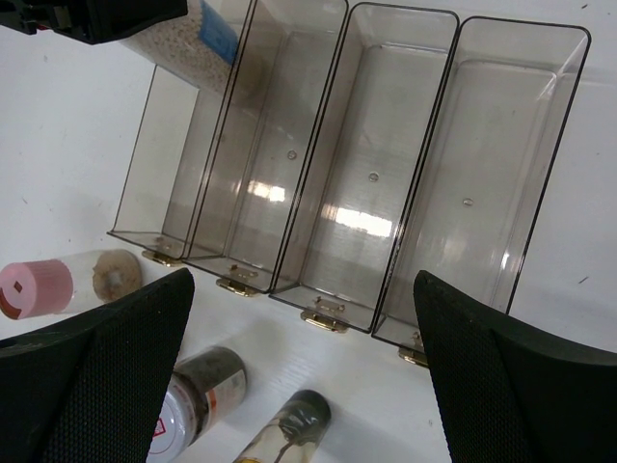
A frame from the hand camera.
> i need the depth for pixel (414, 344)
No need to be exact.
10in
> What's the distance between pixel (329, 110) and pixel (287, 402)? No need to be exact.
10in
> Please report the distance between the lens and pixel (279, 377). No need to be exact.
14in
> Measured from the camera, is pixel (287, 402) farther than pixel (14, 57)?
no
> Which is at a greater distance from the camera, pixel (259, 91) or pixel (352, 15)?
pixel (259, 91)
